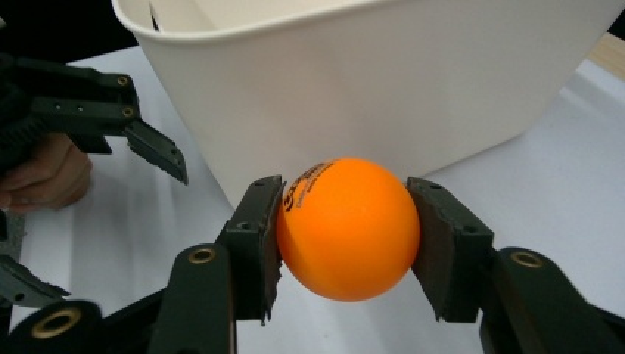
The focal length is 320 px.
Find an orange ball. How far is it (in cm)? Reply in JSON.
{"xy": [348, 230], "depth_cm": 7.6}
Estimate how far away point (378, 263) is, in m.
0.077
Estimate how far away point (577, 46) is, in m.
0.174
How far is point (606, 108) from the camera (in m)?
0.271
